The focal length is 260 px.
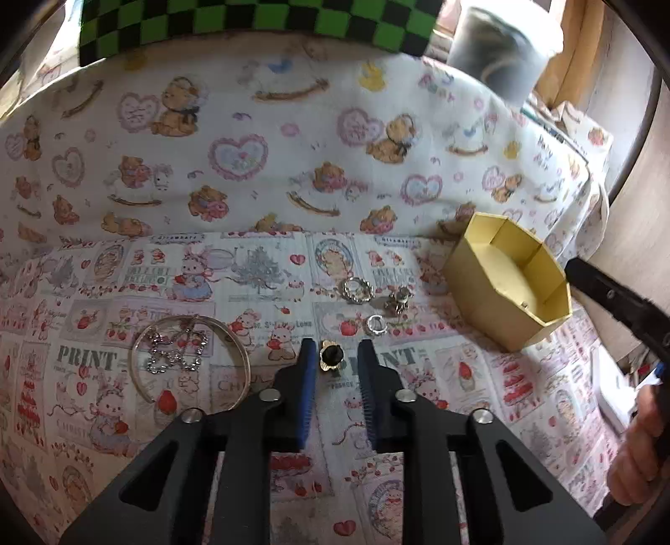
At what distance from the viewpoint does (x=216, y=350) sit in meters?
0.124

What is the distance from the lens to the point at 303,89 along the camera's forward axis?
10.9cm

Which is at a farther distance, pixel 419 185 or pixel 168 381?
pixel 419 185

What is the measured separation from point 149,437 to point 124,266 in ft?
0.382

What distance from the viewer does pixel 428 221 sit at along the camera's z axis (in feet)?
0.697

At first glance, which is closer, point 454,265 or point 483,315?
point 483,315

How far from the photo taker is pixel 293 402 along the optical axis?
75 mm

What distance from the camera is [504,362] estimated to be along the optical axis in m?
0.156

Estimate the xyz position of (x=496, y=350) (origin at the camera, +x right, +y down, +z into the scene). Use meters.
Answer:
(0.124, 0.053, 0.161)

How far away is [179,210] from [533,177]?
0.983 ft

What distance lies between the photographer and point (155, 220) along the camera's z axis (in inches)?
5.98

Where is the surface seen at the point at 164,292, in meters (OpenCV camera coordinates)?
(-0.105, 0.008, 0.135)

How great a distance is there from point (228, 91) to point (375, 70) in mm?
79

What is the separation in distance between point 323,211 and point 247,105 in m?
0.094

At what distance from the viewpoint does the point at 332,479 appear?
0.315 feet

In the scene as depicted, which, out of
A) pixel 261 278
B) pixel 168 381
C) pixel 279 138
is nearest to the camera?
pixel 168 381

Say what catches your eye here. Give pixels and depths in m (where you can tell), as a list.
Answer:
- little gold charm (398,299): 0.168 m
- sparkly chain (176,352)
- smaller ring (375,325)
- bangle (240,354)
- yellow octagonal box (473,276): 0.166 m
- printed cloth (104,293)

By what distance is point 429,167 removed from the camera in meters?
0.164
